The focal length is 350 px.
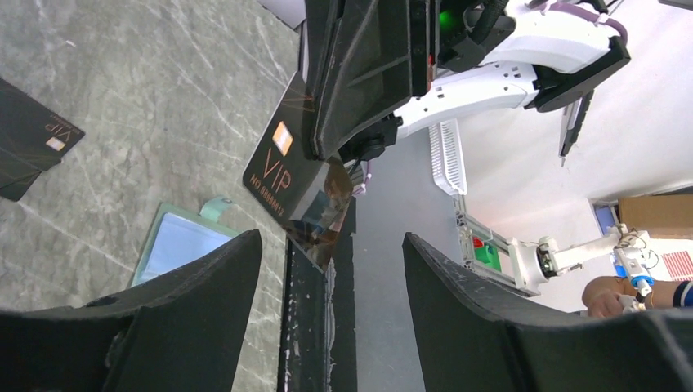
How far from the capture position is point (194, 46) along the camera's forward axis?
46.3 centimetres

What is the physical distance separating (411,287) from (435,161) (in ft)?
2.61

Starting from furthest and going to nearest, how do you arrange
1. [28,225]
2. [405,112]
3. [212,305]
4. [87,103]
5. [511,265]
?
[511,265] > [405,112] > [87,103] > [28,225] > [212,305]

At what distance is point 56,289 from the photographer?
11.06 inches

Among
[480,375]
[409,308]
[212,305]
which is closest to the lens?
[480,375]

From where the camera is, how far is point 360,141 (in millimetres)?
475

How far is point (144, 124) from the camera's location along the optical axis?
0.38m

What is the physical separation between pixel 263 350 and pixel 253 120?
30.2 centimetres

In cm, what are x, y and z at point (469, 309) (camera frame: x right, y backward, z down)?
(2.6, -7.3, 2.3)

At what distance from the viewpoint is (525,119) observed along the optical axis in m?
1.28

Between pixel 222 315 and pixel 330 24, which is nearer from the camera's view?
pixel 222 315

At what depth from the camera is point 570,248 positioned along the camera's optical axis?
3.264 feet

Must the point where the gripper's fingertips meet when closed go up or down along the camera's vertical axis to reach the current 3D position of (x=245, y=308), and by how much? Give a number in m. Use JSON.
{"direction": "down", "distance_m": 0.022}

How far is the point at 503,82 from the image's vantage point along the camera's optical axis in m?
0.46

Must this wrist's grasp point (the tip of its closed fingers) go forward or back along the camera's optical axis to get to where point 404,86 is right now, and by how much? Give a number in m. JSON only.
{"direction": "forward", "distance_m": 0.047}

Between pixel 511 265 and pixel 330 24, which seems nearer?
pixel 330 24

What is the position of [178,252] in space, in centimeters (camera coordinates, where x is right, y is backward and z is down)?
(-16.8, -35.3, 5.5)

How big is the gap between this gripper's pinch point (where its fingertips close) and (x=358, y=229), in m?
0.44

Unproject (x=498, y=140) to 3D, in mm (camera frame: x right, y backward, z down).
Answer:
(615, -1411, -233)

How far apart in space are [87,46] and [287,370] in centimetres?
41.2

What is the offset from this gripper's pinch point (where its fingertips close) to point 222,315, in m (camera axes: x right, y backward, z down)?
(-0.030, 0.045, 0.017)

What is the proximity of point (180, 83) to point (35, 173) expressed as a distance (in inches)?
7.46

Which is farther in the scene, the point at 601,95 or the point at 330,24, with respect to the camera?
the point at 601,95

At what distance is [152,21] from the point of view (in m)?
0.43

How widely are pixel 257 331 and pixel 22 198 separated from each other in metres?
0.25

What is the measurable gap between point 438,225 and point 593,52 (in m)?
0.48

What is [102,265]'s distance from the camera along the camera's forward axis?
0.31 meters
